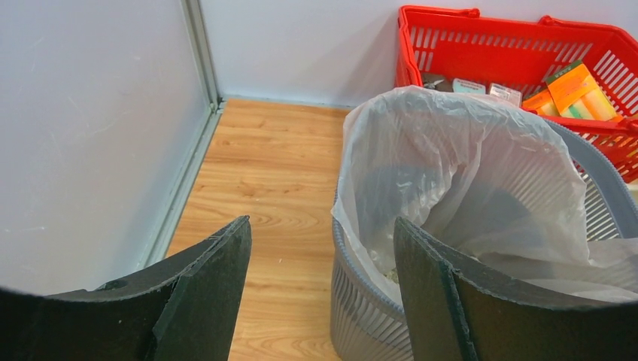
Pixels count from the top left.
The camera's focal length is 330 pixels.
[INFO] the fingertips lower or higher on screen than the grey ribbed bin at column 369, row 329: higher
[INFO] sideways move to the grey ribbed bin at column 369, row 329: 4.0 centimeters right
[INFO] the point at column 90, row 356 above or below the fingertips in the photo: below
